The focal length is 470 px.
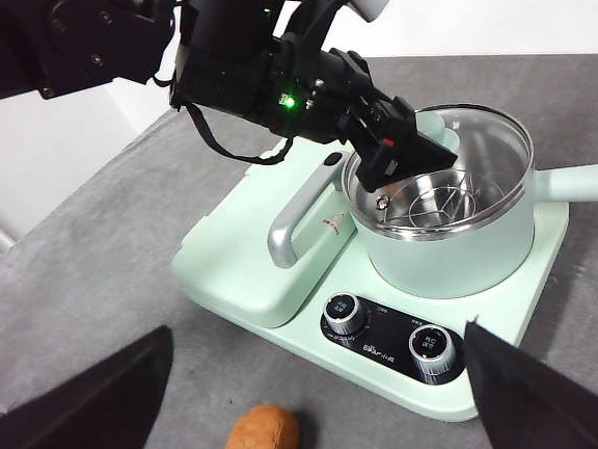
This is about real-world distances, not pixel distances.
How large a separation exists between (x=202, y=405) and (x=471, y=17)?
65.4 cm

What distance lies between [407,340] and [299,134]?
0.19 m

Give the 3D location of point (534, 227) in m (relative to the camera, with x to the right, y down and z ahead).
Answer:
(0.204, 0.002, 0.400)

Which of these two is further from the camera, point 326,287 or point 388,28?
point 388,28

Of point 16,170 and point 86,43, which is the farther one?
point 16,170

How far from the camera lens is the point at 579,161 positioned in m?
0.52

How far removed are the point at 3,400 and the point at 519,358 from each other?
66.3 centimetres

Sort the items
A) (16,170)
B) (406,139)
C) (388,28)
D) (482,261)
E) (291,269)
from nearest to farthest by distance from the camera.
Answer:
(406,139)
(482,261)
(291,269)
(388,28)
(16,170)

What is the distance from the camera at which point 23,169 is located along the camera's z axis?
144.7 centimetres

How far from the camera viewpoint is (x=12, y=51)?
0.27 m

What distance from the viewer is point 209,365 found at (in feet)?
1.68

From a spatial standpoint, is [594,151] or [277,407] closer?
[277,407]

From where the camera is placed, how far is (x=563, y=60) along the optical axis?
65.2 cm

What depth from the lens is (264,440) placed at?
382 mm

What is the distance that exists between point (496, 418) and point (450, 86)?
68.4 cm

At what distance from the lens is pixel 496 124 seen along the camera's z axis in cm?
39.5

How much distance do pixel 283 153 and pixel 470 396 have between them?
24.0 centimetres

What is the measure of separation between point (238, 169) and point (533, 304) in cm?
50.4

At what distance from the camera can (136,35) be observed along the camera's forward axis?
27.9 cm

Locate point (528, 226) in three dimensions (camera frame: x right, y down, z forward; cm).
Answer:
(18.9, 0.1, 37.9)

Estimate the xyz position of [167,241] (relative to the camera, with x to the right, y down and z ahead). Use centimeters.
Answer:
(-19.1, 2.5, 69.0)

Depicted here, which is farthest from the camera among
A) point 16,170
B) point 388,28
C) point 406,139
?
point 16,170

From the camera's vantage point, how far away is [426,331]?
365 millimetres
